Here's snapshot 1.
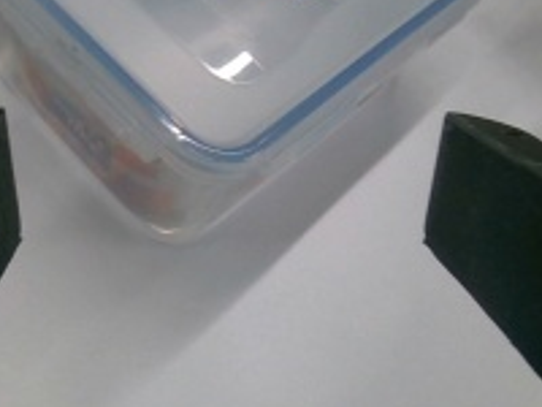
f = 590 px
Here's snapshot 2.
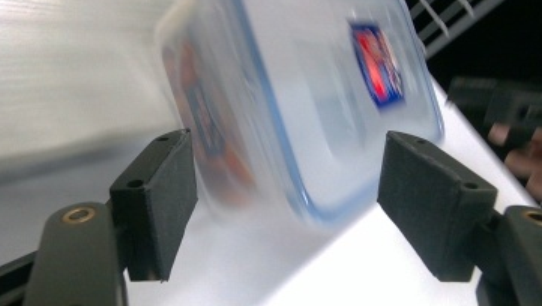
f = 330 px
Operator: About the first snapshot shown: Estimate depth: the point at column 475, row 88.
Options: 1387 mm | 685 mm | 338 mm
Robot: 338 mm
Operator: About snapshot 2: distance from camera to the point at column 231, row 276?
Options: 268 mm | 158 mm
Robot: 158 mm
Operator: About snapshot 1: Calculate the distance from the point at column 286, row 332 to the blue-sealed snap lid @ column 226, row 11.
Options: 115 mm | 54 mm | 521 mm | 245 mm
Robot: 115 mm
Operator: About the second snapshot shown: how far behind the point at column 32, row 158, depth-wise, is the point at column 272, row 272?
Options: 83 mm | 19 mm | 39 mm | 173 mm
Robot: 39 mm
